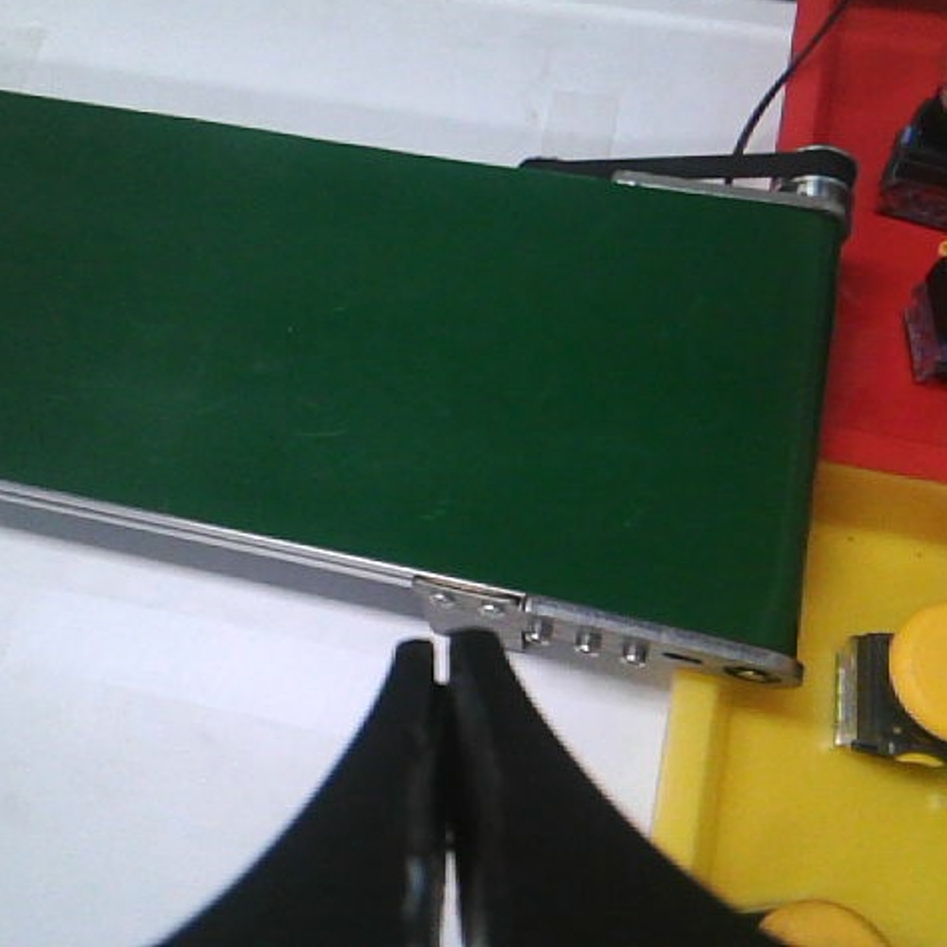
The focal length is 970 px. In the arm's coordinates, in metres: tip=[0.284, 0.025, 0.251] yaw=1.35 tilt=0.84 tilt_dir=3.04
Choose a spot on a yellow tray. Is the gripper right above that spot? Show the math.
Yellow tray: pixel (776, 816)
Spot straight below the gripper: (540, 840)
Error right in the picture ~ 0.074 m
Error up in the picture ~ 0.010 m
Picture right, in the arm's axes = (cos(yaw), sin(yaw)) = (cos(1.35), sin(1.35)) = (0.219, 0.976)
Picture up, in the arm's axes = (-sin(yaw), cos(yaw)) = (-0.976, 0.219)
Move = error right * picture right + error up * picture up = 0.074 * (0.219, 0.976) + 0.010 * (-0.976, 0.219) = (0.006, 0.074) m
New position = tip + move = (0.284, 0.025) + (0.006, 0.074) = (0.290, 0.099) m
Length of the move = sqrt(0.006**2 + 0.074**2) = 0.074 m
Lined up (within 0.02 m)? 0.074 >= 0.02, so no
